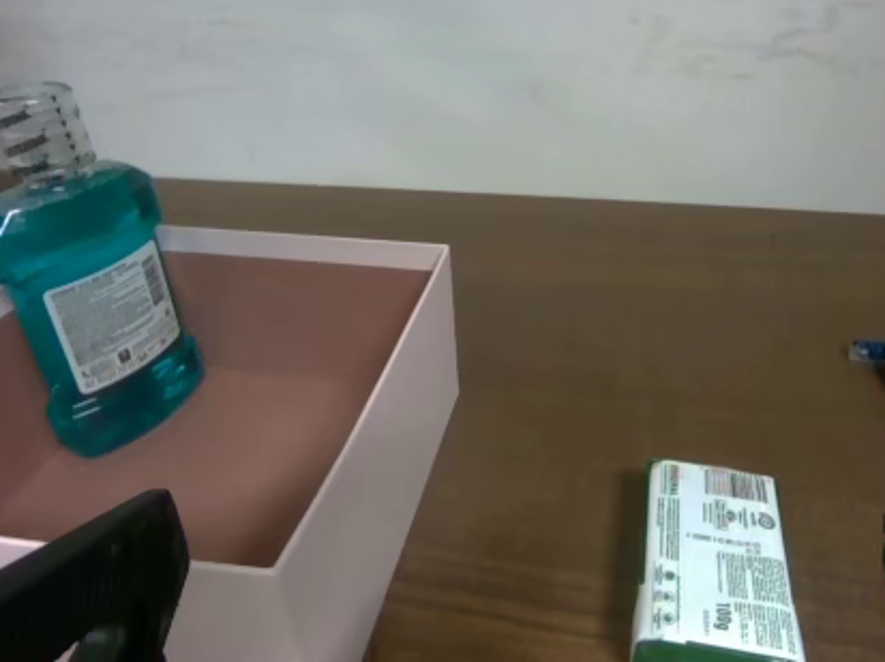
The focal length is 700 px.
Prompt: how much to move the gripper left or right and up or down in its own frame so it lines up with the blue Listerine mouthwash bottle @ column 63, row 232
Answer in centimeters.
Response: Go 20.0 cm left and 3.8 cm down.

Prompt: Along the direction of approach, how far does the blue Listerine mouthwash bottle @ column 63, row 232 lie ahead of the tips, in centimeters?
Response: About 20.9 cm.

